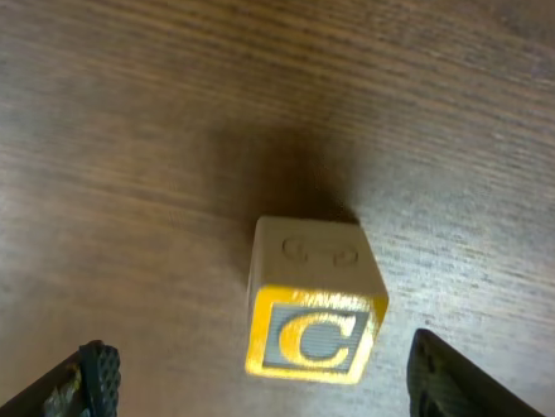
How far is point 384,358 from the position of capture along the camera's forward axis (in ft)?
0.47

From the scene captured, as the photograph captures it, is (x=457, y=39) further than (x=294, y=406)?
No

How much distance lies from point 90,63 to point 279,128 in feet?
0.15

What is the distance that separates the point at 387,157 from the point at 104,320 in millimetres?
103

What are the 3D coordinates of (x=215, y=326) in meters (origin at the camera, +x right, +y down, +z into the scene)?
(-0.021, 0.040, 0.136)

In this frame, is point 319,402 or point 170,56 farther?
point 319,402

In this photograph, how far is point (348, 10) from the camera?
9.0 cm

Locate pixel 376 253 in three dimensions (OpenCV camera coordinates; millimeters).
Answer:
(29, 13, 122)

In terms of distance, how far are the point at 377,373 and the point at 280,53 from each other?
115 millimetres

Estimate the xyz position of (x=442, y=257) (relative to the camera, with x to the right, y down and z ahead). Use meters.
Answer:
(0.048, 0.014, 0.124)

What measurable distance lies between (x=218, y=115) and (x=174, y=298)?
2.44 inches

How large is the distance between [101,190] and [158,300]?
41mm

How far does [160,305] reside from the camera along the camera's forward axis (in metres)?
0.13

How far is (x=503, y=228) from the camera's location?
0.12 metres

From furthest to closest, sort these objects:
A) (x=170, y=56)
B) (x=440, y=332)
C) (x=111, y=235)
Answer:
(x=440, y=332)
(x=111, y=235)
(x=170, y=56)

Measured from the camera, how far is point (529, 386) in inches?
6.06

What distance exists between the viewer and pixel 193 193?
4.37 inches

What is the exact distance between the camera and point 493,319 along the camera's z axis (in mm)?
137

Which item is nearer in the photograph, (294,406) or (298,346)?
(298,346)

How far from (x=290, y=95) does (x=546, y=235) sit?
0.276 feet

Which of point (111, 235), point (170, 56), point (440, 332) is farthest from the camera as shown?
point (440, 332)

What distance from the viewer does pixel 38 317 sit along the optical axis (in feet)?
0.43

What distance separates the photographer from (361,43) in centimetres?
9.4
